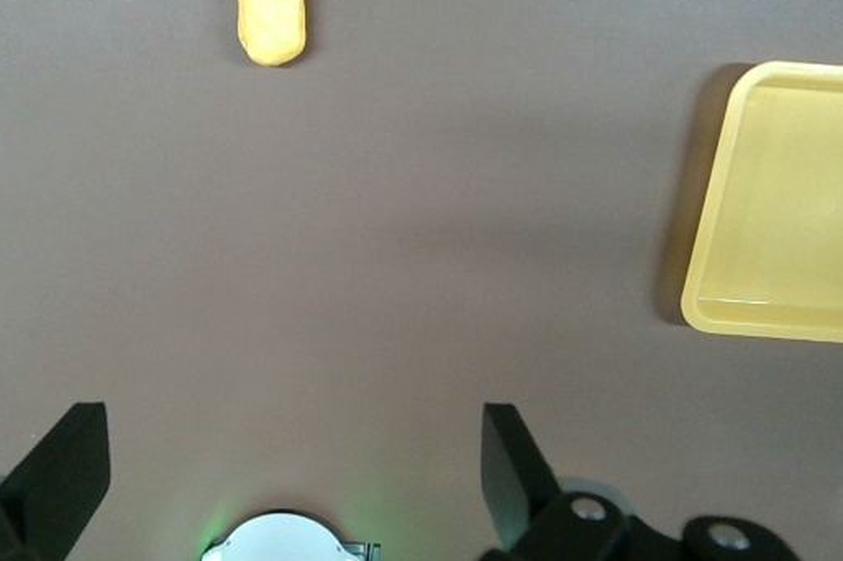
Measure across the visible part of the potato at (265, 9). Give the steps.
True size ≈ 5.9 cm
Edge pixels: (237, 11), (308, 8)
Size in pixels = sqrt((308 - 237)^2 + (11 - 8)^2) = 71 px
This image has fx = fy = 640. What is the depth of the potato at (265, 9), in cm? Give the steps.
Distance from the camera = focal length * true size / size in pixels = 640 * 5.9 / 71 = 53.2 cm
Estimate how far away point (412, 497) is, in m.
0.696
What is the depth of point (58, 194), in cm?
61.9
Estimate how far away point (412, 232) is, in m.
0.618
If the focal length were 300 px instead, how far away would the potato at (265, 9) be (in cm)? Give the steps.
Distance from the camera = focal length * true size / size in pixels = 300 * 5.9 / 71 = 24.9 cm
